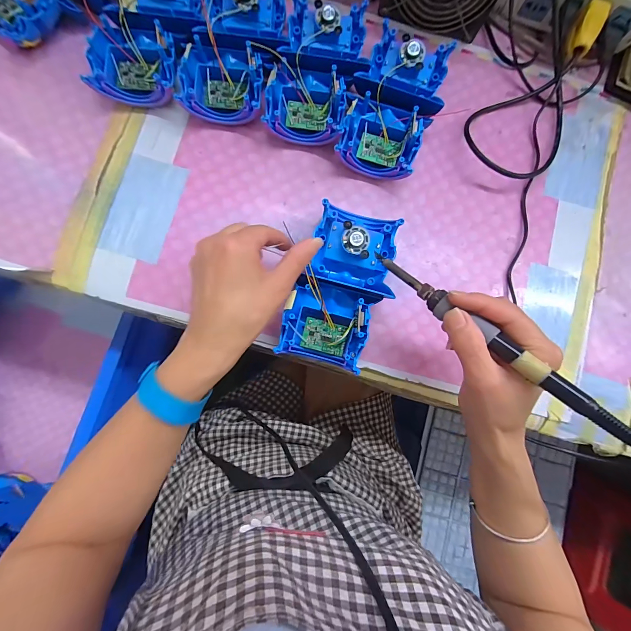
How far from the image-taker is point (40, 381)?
563 millimetres

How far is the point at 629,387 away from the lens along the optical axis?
0.338m

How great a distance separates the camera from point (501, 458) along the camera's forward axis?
23.6cm

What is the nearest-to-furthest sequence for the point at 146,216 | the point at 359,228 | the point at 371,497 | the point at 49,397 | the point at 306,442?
1. the point at 359,228
2. the point at 146,216
3. the point at 371,497
4. the point at 306,442
5. the point at 49,397

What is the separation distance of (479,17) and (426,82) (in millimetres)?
102

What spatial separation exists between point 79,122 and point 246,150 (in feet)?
0.589

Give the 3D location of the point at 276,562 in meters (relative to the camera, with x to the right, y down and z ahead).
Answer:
(-0.024, 0.149, 0.183)

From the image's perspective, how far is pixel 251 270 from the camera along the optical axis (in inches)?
9.02

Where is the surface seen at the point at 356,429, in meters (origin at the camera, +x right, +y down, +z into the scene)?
(0.063, 0.174, 0.464)

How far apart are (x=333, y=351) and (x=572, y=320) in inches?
10.87

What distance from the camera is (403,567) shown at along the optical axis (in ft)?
0.674

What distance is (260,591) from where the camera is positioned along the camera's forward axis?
15.8 centimetres

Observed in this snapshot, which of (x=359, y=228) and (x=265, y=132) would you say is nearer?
(x=359, y=228)

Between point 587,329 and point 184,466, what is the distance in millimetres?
529

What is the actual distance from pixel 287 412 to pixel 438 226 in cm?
35.0

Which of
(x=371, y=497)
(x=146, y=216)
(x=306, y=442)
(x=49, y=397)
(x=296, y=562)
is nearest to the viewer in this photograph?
(x=296, y=562)

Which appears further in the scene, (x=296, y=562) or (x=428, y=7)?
(x=428, y=7)

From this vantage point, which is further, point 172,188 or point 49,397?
point 49,397

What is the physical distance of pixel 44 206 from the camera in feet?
1.012

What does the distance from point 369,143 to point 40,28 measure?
0.359 metres

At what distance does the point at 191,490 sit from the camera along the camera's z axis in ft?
1.215

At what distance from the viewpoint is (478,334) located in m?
0.215

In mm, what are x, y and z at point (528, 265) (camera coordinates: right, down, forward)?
(240, -56, 342)
